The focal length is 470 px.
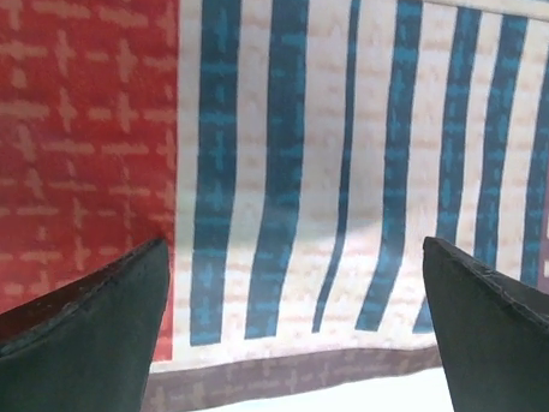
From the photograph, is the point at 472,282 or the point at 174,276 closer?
the point at 472,282

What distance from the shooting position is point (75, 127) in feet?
0.436

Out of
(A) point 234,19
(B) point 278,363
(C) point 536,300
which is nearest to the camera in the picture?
(C) point 536,300

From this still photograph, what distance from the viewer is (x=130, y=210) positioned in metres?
0.145

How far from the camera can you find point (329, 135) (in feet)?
0.510

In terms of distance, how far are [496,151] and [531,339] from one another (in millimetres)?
117

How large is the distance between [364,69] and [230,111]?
0.154 feet

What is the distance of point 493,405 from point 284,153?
0.093m

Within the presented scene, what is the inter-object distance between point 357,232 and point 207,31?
8.6 centimetres

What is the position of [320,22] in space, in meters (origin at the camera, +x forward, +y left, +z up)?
(0.142, -0.014, 0.057)

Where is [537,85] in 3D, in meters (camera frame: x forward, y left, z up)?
(0.173, -0.102, 0.047)

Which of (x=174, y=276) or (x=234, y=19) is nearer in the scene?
(x=234, y=19)

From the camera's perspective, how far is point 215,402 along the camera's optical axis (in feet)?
0.587

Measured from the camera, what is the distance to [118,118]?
0.443 ft

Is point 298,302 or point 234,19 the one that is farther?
point 298,302

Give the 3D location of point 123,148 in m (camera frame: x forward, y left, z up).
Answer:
(0.138, 0.044, 0.017)

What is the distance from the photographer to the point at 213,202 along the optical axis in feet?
0.497

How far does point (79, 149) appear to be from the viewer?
0.135 meters

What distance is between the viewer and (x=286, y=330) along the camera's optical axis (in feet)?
0.581

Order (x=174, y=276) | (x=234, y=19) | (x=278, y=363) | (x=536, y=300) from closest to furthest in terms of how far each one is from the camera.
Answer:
(x=536, y=300)
(x=234, y=19)
(x=174, y=276)
(x=278, y=363)

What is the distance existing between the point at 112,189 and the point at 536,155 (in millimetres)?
162

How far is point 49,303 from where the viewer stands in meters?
0.097
